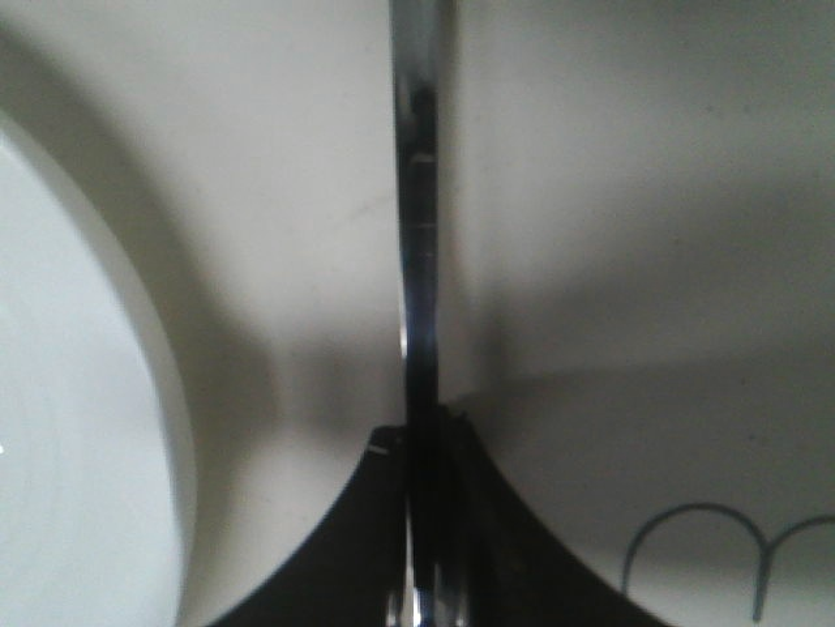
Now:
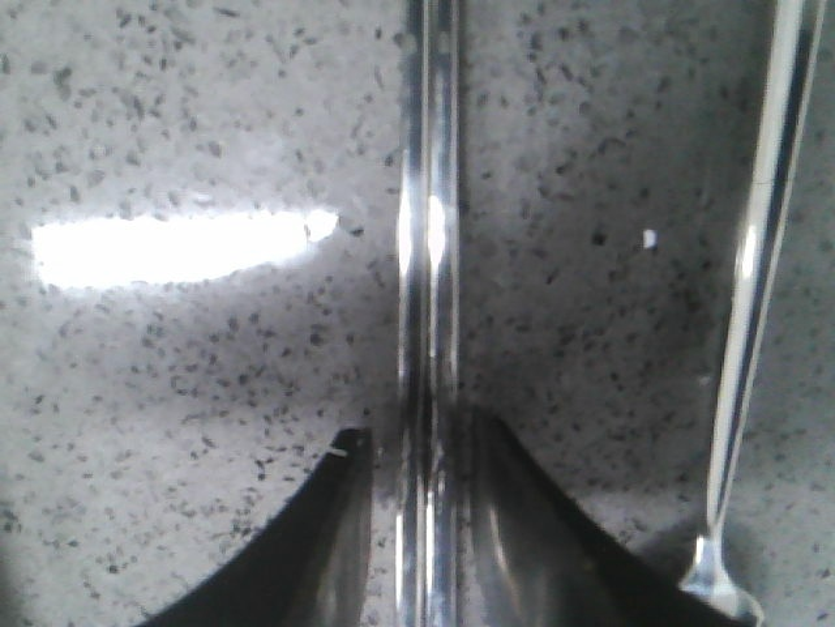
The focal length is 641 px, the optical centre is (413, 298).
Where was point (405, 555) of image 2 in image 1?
out of view
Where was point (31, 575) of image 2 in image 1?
out of view
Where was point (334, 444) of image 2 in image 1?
on the gripper
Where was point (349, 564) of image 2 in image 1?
on the gripper
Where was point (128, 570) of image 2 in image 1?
out of view
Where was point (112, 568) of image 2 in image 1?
out of view
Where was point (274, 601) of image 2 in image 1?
on the gripper
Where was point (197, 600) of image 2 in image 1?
on the gripper
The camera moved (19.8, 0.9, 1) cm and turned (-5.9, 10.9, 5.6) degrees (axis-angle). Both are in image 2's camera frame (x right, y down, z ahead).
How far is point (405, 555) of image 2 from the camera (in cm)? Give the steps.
Same point in image 1: out of view, so can't triangulate
Depth by eye ≈ 13.8 cm
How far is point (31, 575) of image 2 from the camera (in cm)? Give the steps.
Same point in image 1: out of view, so can't triangulate
Depth by eye ≈ 13.9 cm
